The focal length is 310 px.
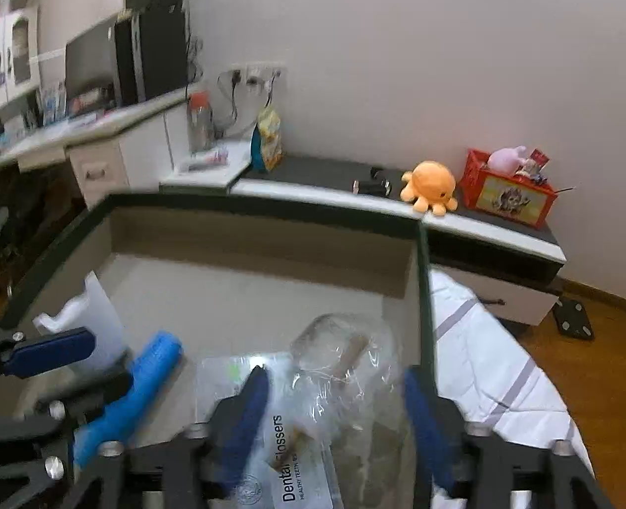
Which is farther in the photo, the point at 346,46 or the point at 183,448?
the point at 346,46

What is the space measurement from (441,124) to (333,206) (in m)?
1.03

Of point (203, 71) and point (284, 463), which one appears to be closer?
point (284, 463)

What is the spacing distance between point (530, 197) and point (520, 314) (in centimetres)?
44.0

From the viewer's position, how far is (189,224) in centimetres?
24.2

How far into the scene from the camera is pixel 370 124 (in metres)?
1.09

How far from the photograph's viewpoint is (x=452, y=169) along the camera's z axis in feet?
3.62

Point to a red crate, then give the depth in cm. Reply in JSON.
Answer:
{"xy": [510, 194], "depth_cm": 88.3}

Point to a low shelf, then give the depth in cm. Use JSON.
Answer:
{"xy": [490, 229], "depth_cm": 86.9}

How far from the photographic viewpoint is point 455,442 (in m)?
0.06

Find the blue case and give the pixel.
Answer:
(132,393)

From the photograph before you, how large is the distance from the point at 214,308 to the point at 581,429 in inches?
51.07

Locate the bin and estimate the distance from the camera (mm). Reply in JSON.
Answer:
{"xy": [261, 244], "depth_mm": 237}

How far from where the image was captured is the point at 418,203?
2.992 feet

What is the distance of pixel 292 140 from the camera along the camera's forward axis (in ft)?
3.97

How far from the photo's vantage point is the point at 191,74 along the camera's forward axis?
1.06m

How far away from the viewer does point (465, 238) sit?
0.86 meters

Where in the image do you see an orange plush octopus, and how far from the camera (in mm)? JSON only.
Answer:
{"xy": [430, 186], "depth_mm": 884}

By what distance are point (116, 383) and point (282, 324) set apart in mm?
116

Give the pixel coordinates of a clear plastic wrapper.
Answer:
(341, 353)

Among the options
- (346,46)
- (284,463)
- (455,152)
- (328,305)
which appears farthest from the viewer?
(455,152)

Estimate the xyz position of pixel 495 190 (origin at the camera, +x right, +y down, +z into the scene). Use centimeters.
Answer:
(61.1, -23.8, 89.4)

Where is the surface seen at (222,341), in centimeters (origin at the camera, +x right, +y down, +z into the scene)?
(-6.0, 5.5, 18.8)
